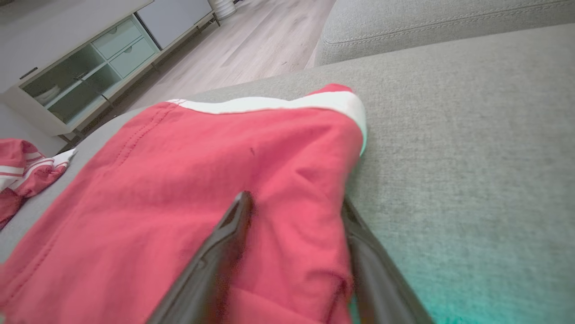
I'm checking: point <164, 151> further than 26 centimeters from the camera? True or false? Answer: False
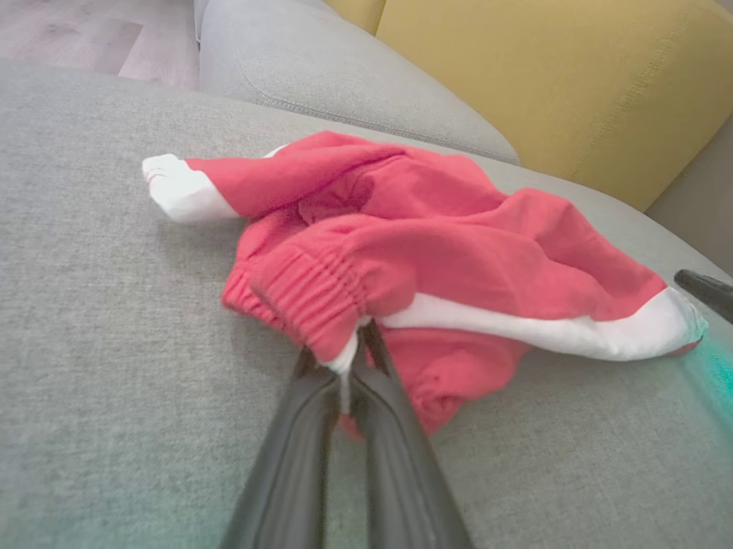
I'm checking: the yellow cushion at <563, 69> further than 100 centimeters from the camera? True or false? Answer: False
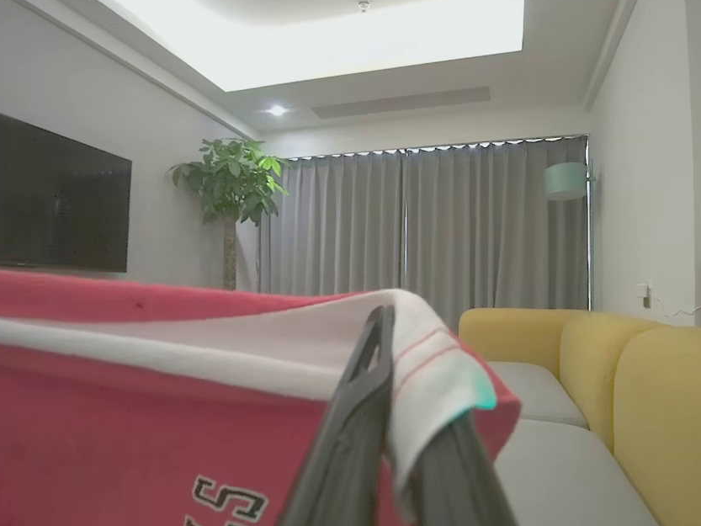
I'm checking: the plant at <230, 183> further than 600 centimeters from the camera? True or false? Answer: False
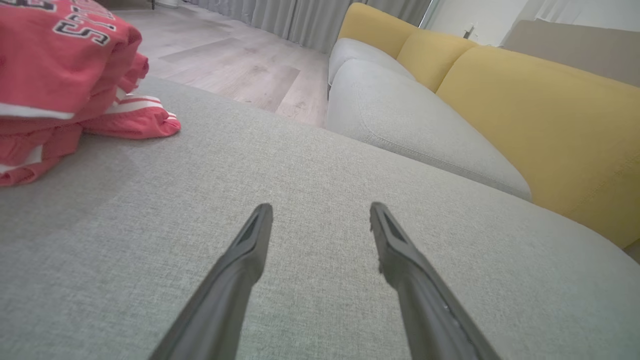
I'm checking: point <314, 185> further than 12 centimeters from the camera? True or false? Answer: True
